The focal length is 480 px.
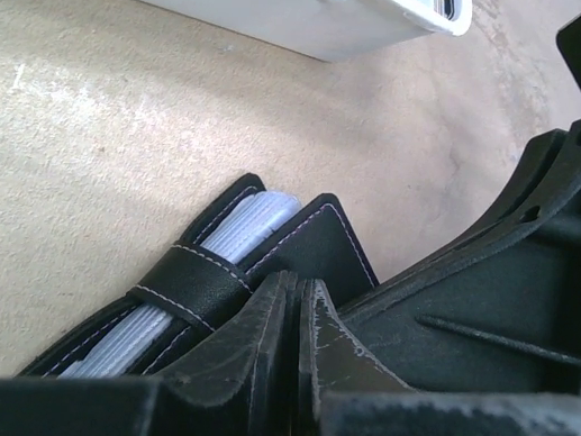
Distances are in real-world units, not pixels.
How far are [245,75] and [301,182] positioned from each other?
4.2 centimetres

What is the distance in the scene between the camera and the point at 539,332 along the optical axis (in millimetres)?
142

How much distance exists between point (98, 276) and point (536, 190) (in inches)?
5.17

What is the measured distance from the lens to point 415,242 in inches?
8.40

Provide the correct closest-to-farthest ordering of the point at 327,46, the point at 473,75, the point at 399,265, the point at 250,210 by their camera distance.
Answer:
the point at 250,210
the point at 327,46
the point at 399,265
the point at 473,75

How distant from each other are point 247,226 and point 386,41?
3.52 inches

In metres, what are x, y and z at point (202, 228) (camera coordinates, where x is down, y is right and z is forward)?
(0.003, -0.027, 0.150)

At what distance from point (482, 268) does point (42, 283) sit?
121mm

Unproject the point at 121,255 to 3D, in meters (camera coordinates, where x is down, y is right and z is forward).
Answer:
(0.010, -0.046, 0.135)

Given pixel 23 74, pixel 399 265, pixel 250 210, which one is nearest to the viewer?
pixel 23 74

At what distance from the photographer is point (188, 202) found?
0.485 feet

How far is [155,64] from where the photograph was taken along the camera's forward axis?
0.143m

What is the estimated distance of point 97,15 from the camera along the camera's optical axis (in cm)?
13.3

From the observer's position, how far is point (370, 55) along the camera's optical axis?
200 mm

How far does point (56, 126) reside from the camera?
0.126m

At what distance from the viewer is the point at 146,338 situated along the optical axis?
13.0cm

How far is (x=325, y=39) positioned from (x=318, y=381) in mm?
133

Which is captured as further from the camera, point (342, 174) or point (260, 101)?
point (342, 174)

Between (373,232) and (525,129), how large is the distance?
0.151 meters

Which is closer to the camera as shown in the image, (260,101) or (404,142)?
(260,101)

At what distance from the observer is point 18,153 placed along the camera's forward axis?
0.121 meters

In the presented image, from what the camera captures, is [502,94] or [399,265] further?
[502,94]

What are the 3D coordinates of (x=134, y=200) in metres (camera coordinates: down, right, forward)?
(-0.005, -0.044, 0.138)
